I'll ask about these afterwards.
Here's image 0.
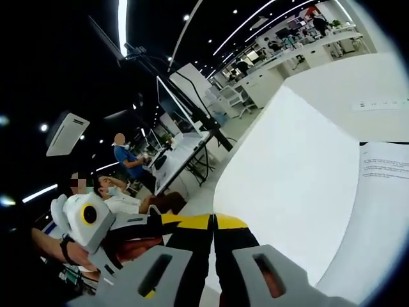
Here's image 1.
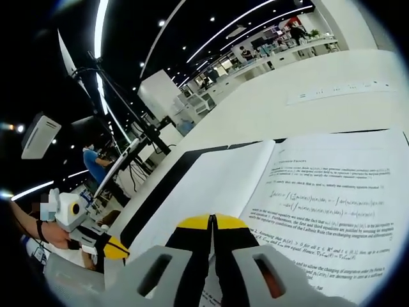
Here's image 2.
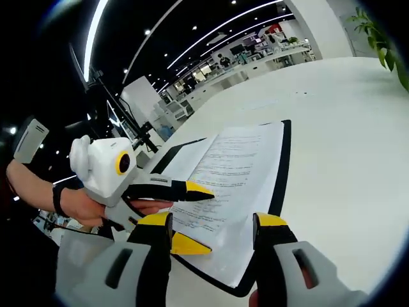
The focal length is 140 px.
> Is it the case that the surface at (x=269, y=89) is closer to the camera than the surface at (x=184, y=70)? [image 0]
yep
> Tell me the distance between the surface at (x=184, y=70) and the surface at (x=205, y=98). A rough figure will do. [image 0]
approx. 1.5 meters
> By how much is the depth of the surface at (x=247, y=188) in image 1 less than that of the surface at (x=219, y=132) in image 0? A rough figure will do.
0.4 meters
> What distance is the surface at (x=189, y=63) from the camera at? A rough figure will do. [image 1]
approx. 4.7 meters
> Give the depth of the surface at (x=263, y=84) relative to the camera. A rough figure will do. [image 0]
approx. 2.1 meters
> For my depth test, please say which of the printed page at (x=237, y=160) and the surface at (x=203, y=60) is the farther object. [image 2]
the surface at (x=203, y=60)
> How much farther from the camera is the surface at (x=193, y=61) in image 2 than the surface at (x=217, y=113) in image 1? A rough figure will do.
4.3 meters
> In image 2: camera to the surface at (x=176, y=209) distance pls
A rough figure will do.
approx. 0.2 meters
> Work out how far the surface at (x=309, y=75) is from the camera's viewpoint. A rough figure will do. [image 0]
approx. 0.5 meters
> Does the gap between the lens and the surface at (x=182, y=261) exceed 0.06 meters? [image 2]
yep
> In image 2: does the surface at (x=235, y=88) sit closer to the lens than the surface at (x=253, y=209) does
nope
